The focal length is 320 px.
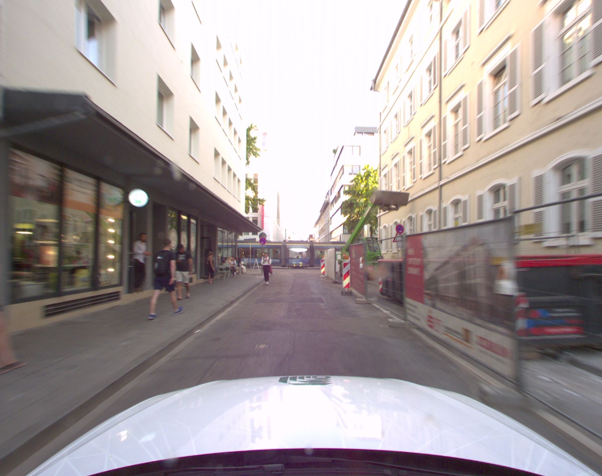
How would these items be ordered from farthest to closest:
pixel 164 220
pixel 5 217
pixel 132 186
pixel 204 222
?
pixel 204 222
pixel 164 220
pixel 132 186
pixel 5 217

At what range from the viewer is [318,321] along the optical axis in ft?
22.9

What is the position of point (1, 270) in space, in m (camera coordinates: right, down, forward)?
(-3.81, 0.41, 4.01)

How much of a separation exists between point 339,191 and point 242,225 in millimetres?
34965

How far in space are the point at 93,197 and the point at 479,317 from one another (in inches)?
322

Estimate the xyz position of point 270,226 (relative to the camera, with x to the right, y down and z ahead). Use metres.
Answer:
(-4.86, -1.73, 49.94)

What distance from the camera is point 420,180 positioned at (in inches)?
711

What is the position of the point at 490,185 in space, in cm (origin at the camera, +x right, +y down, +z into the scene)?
(674, -183, 1143)

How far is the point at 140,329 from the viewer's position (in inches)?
237

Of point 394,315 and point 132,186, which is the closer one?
point 394,315

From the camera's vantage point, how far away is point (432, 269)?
5.40 m

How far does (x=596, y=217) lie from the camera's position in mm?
7216

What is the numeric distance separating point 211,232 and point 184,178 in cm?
958

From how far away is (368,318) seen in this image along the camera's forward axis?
768 centimetres

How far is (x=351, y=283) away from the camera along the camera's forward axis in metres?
13.2

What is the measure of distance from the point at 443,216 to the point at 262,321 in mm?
11264

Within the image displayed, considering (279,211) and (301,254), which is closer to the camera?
(301,254)

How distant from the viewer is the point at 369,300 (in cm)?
1020

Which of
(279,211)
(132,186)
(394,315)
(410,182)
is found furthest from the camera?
(279,211)

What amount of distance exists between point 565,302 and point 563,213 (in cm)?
534

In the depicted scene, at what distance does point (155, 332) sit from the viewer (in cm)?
589

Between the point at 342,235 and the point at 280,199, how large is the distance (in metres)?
30.0

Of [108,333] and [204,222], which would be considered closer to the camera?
[108,333]
